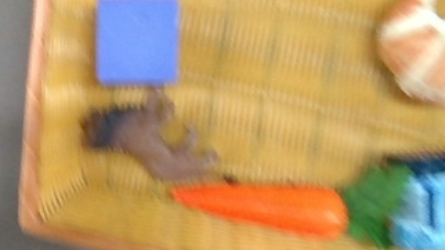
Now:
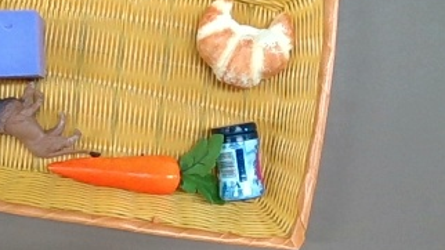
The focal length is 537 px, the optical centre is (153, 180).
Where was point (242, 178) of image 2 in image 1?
[432, 226]
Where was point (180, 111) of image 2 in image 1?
[346, 130]
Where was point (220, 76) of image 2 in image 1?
[410, 90]
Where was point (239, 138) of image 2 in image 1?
[427, 173]
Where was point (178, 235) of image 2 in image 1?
out of view
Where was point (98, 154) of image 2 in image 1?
[235, 180]
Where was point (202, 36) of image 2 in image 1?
[394, 36]
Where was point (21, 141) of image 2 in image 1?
[140, 160]
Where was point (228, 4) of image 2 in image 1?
out of view
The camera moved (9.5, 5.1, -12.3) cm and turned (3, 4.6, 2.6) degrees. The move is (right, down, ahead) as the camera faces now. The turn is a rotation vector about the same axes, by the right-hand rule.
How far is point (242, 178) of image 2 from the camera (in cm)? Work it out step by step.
Same point in image 1: (432, 226)
Lens distortion: small
Corrected for the turn = (432, 226) rotated by (-3, -4.6, -2.6) degrees = (383, 241)
Shift in x = 383 - 242 = 141 px
Pixels from centre = 383 - 153 = 230 px
Depth = (focal length * move right - pixels from centre * move ahead) / shift = (537 * 9.5 - 230 * (-12.3)) / 141 = (5101.5 - (-2829)) / 141 = 7930.5 / 141 = 56.2 cm
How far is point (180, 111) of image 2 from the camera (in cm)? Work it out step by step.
Same point in image 1: (346, 130)
Lens distortion: small
Corrected for the turn = (346, 130) rotated by (-3, -4.6, -2.6) degrees = (296, 152)
Shift in x = 296 - 180 = 116 px
Pixels from centre = 296 - 153 = 143 px
Depth = (focal length * move right - pixels from centre * move ahead) / shift = (537 * 9.5 - 143 * (-12.3)) / 116 = (5101.5 - (-1758.9)) / 116 = 6860.4 / 116 = 59.1 cm
